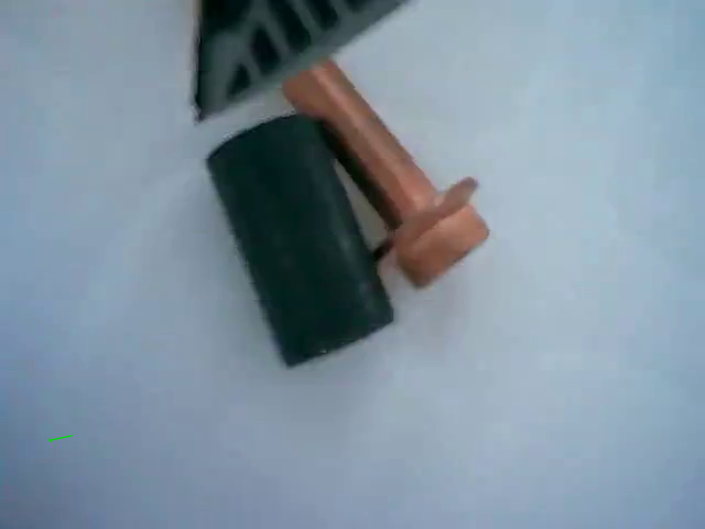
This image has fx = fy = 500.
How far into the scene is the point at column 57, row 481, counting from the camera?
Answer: about 21.9 centimetres
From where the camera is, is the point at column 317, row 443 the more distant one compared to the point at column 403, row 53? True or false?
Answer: true
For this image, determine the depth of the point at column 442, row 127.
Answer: about 18.7 centimetres
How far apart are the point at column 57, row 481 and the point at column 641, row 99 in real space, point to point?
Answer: about 28.2 centimetres
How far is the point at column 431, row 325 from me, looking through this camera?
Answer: about 20.0 centimetres
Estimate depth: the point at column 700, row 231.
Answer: about 18.8 centimetres
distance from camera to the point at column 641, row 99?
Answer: about 18.1 centimetres
